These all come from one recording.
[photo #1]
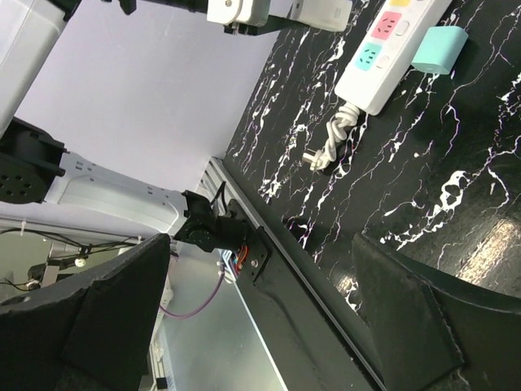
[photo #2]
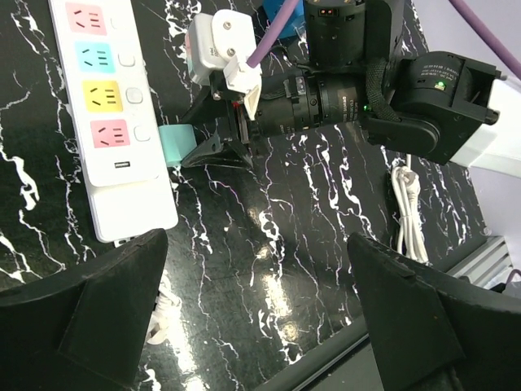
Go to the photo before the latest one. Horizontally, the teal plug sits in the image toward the right.
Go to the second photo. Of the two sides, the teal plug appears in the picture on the left.
